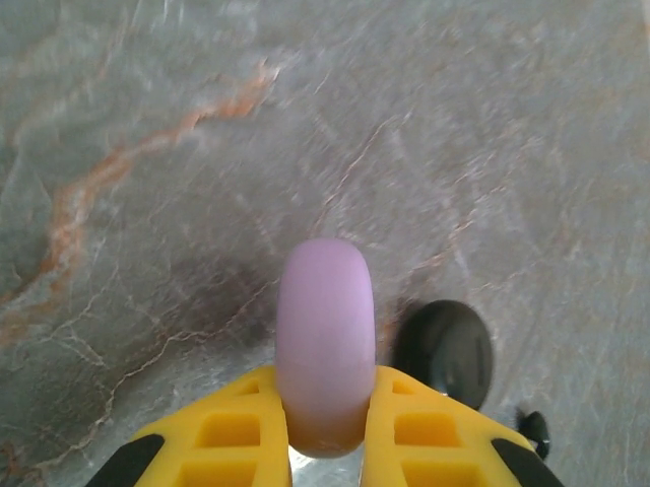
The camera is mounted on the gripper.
Prompt: Which is further off, the lilac case at (325, 336) or the black case at (444, 350)? Answer in JSON.
Response: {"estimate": "black case"}

Prompt: Tell me how far into the scene the spot at pixel (312, 408) sits, measured from the camera. (Unit: cm) Answer in JSON.
Response: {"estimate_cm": 7.1}

Prompt: If I drew a straight line from the spot at pixel (52, 204) to the lilac case at (325, 336), how long would it be? (Unit: cm) Answer in JSON.
Response: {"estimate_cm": 7.1}

Prompt: Tell me how much more distant the spot at pixel (458, 242) is than the spot at pixel (426, 439). (Unit: cm) Answer in JSON.
Response: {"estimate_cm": 12.4}

Prompt: Between the spot at pixel (351, 177) and the spot at pixel (119, 90), which is further from where the shot was taken? Answer in JSON.
Response: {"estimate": "spot at pixel (351, 177)"}

Prompt: What's farther from the viewpoint: the spot at pixel (52, 204) or the spot at pixel (219, 57)? Answer in JSON.
Response: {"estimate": "spot at pixel (219, 57)"}

